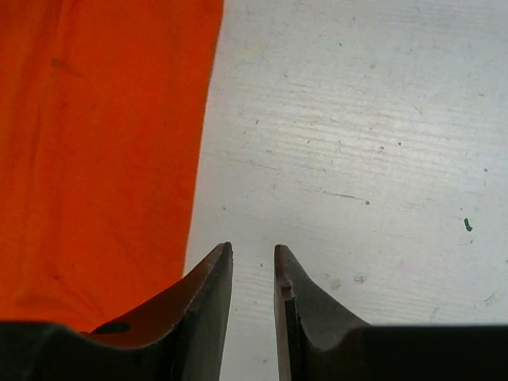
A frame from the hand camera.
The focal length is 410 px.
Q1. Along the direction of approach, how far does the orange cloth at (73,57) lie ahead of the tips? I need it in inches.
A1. 6.4 in.

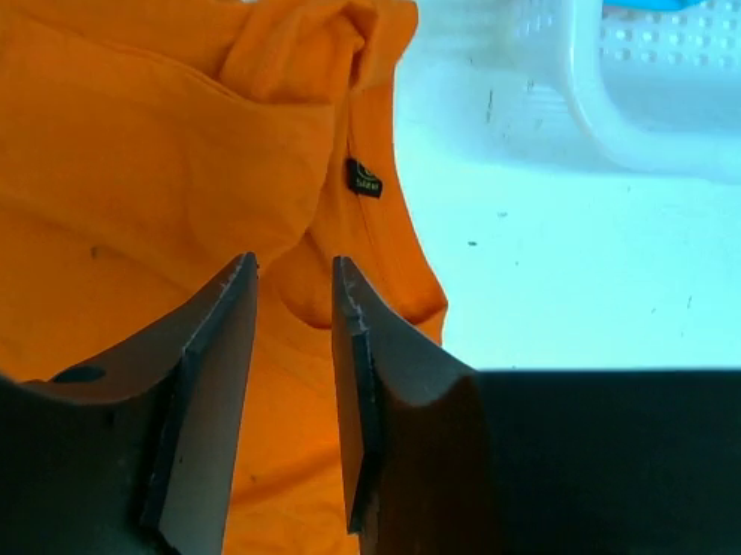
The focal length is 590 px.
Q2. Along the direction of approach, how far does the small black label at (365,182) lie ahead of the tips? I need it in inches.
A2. 3.9 in.

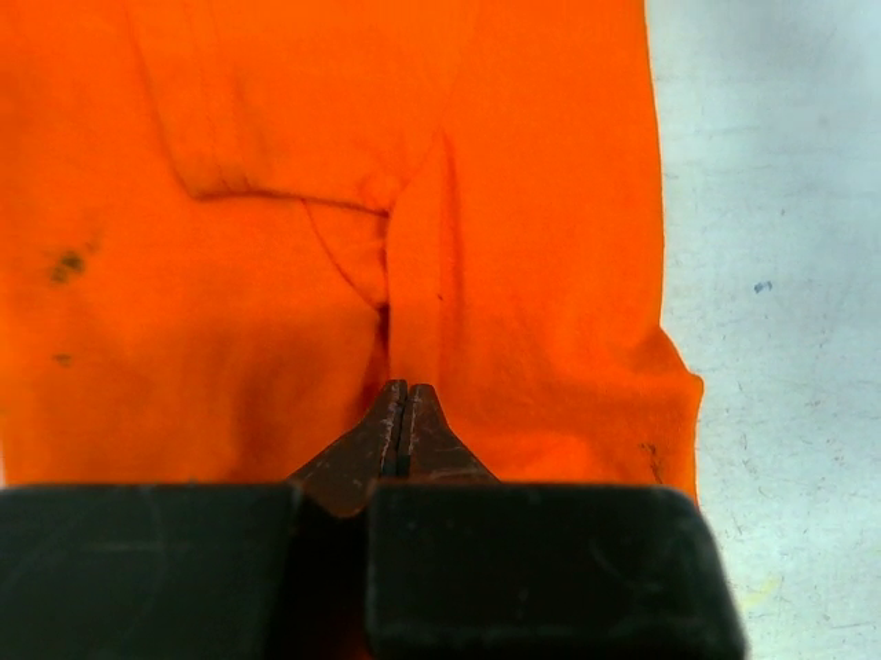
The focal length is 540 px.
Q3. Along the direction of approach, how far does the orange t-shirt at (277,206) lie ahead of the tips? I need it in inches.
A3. 1.8 in.

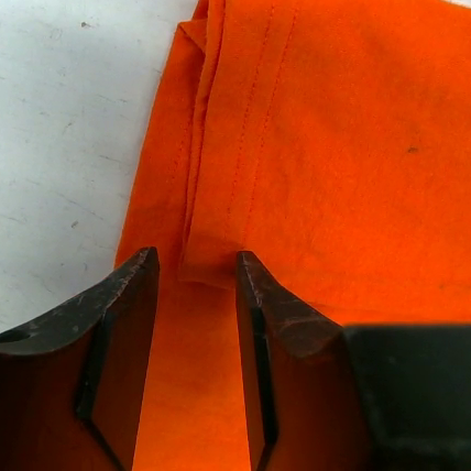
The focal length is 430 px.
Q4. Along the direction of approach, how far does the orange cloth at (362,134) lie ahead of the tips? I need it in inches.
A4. 1.4 in.

